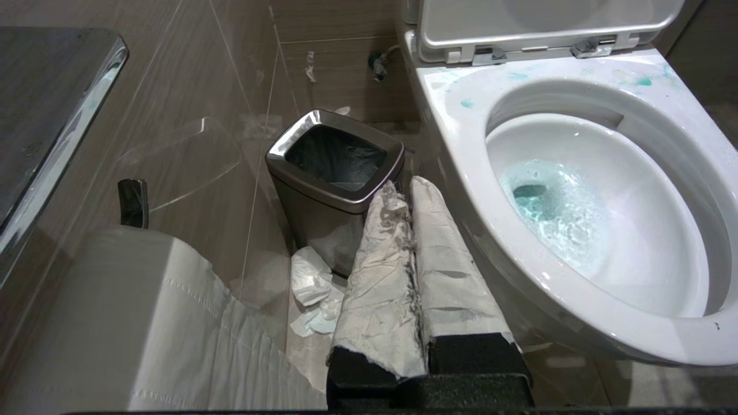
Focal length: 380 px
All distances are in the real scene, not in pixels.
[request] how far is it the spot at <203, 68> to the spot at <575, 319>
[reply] 51.5 cm
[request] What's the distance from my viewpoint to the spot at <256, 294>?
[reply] 58.2 cm
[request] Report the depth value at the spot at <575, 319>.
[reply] 36.7 cm
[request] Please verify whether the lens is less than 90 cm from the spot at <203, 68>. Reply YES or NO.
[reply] YES
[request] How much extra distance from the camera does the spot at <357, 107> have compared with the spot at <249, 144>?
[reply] 50.3 cm
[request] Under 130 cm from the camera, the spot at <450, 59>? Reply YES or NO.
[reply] YES
